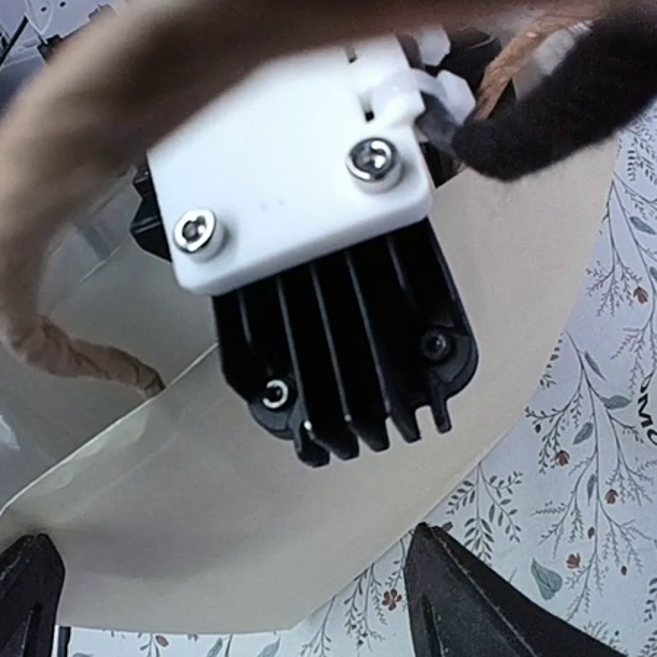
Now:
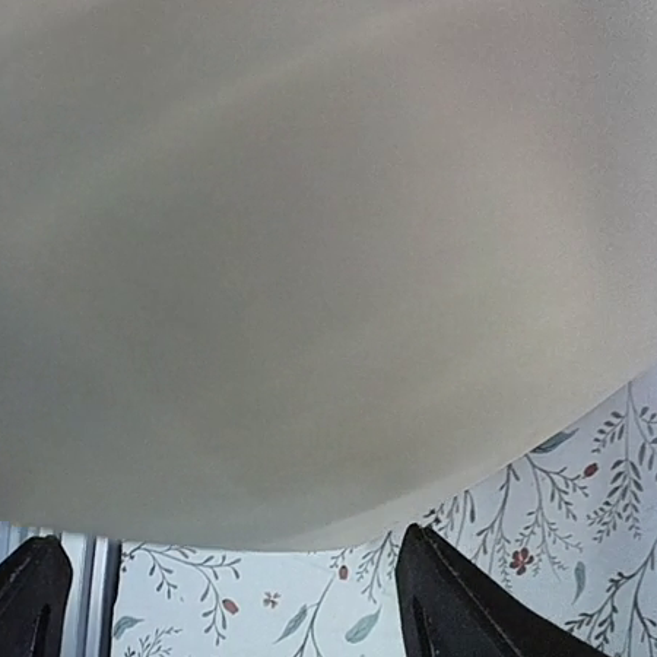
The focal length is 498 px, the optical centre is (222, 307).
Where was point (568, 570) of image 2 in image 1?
hidden
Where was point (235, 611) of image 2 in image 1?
[166, 644]
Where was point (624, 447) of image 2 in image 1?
[475, 508]
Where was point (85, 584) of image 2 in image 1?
hidden
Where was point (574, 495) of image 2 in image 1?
hidden
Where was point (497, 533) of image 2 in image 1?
[369, 578]
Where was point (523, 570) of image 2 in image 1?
[393, 606]
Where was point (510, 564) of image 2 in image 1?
[382, 602]
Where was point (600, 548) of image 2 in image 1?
hidden
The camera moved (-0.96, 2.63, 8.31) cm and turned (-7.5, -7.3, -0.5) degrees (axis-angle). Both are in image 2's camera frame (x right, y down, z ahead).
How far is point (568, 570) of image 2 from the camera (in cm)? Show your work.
Same point in image 1: hidden, so can't triangulate
Depth ≈ 19.8 cm
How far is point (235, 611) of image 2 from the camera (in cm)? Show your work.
Same point in image 1: (166, 644)
Lens distortion: too large to triangulate
Depth ≈ 25.6 cm
